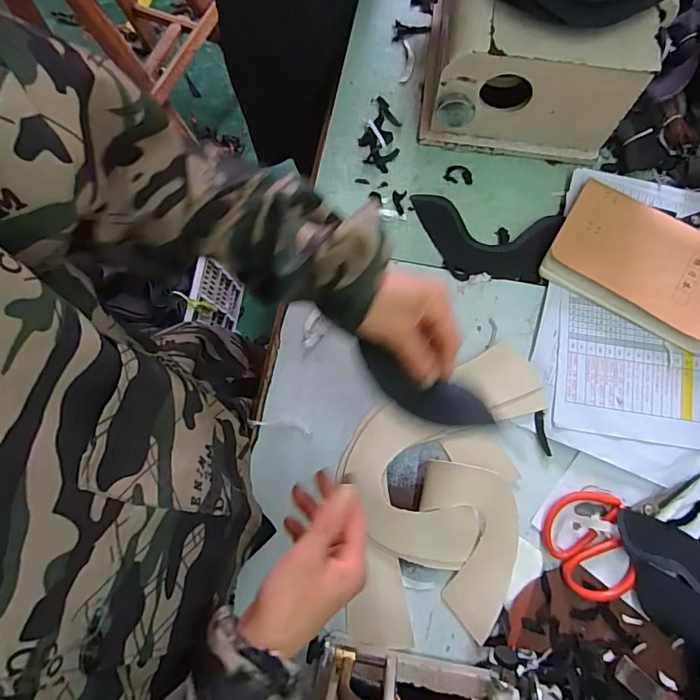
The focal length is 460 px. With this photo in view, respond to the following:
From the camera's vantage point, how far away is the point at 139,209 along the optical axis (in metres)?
0.34

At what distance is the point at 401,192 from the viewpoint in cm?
57.6

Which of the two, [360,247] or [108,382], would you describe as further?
[360,247]

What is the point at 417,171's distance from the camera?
1.922 ft

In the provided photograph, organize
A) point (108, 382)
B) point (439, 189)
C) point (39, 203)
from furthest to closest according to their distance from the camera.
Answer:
point (439, 189) → point (108, 382) → point (39, 203)

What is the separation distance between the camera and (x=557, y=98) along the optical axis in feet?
1.62

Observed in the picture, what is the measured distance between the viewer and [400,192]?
57.6 cm

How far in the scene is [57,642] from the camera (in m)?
0.24

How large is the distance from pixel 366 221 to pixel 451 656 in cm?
43.7

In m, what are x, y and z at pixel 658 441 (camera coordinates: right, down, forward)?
(0.342, 0.101, 0.484)

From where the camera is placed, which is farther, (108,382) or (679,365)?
(679,365)

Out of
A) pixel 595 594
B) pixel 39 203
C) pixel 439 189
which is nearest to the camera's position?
pixel 39 203

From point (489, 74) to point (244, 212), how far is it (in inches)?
13.01

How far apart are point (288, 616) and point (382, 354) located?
0.631 ft

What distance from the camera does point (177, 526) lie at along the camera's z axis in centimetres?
32.1

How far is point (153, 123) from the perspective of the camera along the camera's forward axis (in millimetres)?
295

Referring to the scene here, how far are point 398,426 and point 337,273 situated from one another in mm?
231

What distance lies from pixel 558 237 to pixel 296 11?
506 mm

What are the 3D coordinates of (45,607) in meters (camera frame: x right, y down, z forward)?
(-0.138, 0.118, 0.231)

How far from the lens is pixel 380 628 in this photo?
485 mm

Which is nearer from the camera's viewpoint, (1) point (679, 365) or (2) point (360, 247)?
(2) point (360, 247)

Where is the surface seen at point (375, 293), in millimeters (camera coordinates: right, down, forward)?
(21, -42, 335)

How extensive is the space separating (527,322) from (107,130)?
447mm
